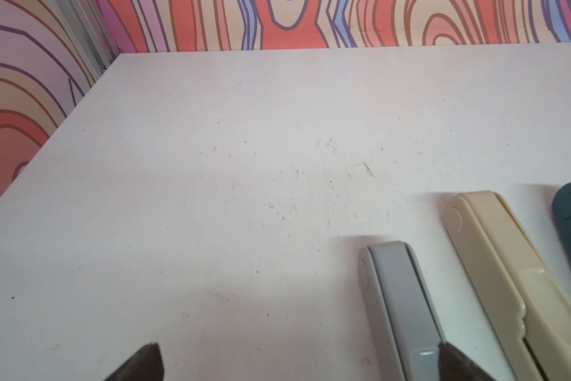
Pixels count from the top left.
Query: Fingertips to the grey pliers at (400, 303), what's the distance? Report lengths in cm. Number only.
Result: 7.3
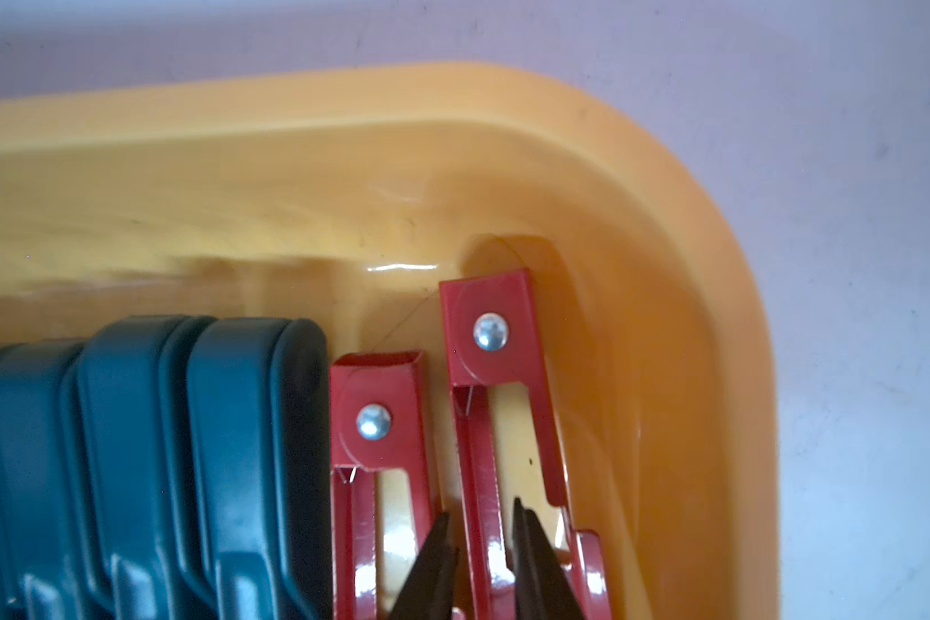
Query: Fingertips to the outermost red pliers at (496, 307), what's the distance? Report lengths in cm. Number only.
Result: 5.4
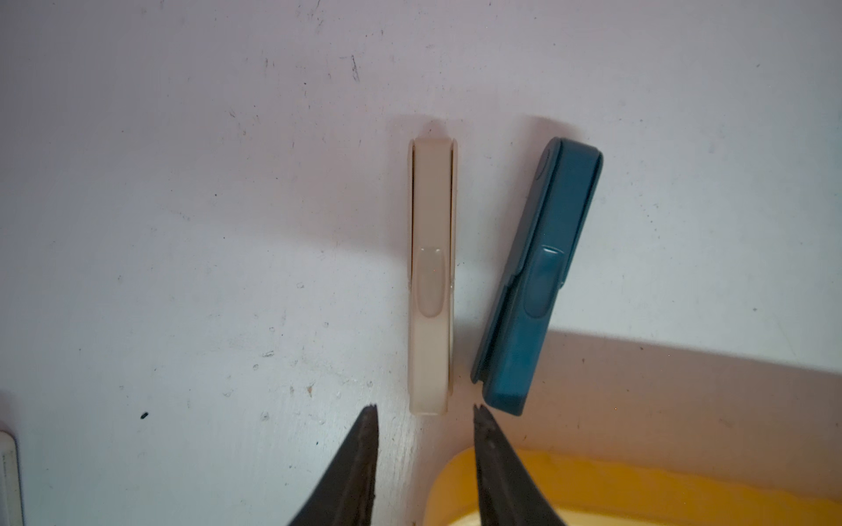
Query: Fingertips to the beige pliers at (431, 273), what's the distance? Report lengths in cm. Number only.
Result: 7.4
